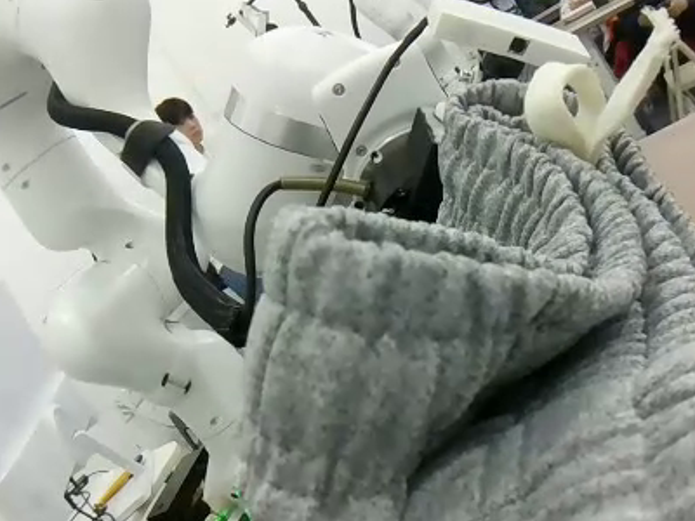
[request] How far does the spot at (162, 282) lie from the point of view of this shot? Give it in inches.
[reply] about 28.6 in
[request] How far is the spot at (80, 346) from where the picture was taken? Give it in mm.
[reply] about 637 mm
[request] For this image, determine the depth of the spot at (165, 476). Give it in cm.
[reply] about 102.2 cm
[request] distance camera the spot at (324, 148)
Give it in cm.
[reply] about 34.6 cm
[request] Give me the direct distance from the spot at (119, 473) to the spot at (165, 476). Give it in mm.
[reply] about 113 mm
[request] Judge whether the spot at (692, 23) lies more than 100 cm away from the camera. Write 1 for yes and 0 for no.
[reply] 1
